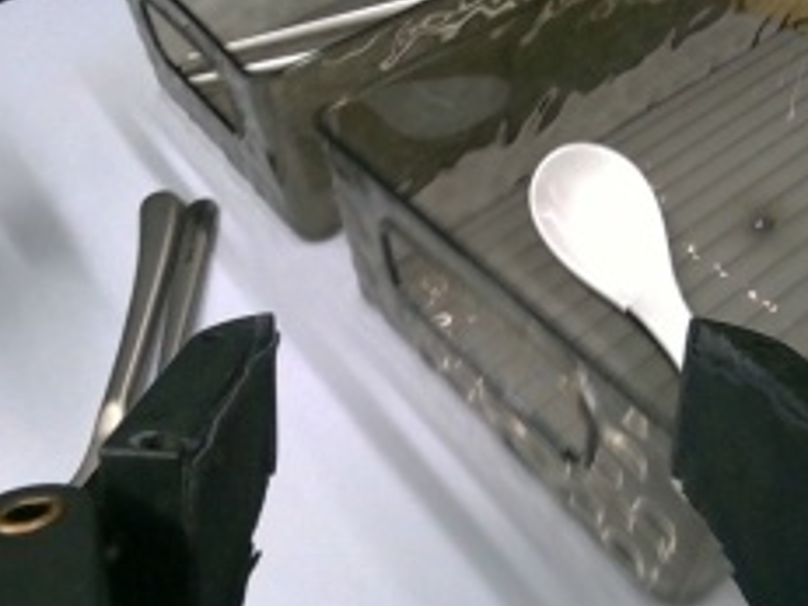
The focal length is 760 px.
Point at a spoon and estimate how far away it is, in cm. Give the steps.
Position in the image: (596, 204)
Edges: (543, 159), (684, 300)
Size in the image = sqrt((684 - 543)**2 + (300 - 159)**2) = 199 px
Real size ~ 6.8 cm
Depth = focal length * real size / size in the image = 760 * 6.8 / 199 = 26.0 cm
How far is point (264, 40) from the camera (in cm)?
38.1
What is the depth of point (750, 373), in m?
0.084
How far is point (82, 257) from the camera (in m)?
0.302
